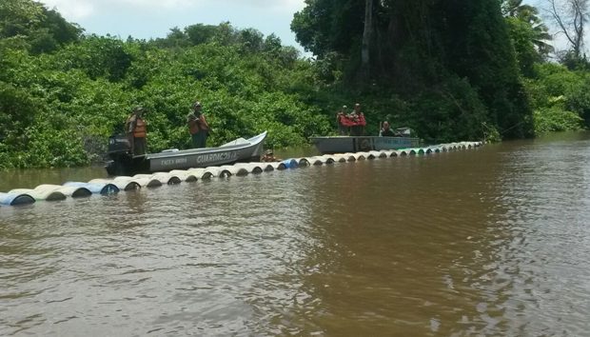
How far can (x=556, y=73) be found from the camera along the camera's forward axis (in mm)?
57219

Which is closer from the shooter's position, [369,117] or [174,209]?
[174,209]

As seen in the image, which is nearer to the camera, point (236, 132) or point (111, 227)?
point (111, 227)

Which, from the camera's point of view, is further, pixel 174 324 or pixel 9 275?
pixel 9 275

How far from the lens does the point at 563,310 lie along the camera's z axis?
426 cm

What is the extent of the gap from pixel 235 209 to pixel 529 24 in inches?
2084

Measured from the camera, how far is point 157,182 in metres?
11.8

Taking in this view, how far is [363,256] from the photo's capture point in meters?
5.84

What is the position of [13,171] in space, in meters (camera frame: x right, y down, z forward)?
(-7.15, 0.08, 15.04)

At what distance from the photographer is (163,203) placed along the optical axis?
9.45 metres

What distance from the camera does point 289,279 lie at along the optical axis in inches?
201

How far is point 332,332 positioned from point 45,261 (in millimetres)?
3255

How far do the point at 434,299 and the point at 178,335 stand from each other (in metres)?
1.96

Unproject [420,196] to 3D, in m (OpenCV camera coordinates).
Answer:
(2.08, 0.47, 9.84)

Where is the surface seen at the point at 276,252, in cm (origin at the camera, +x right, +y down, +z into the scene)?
(-19, 86, 604)

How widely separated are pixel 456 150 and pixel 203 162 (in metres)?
11.9

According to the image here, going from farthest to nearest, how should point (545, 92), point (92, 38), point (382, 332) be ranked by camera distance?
point (545, 92) → point (92, 38) → point (382, 332)

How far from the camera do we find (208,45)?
3241 centimetres

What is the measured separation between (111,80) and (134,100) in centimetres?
474

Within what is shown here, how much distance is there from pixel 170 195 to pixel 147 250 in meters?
4.28

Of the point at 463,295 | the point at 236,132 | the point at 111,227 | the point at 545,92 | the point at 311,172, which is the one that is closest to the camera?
the point at 463,295

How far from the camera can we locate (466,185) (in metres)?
11.4

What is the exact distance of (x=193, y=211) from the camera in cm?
856
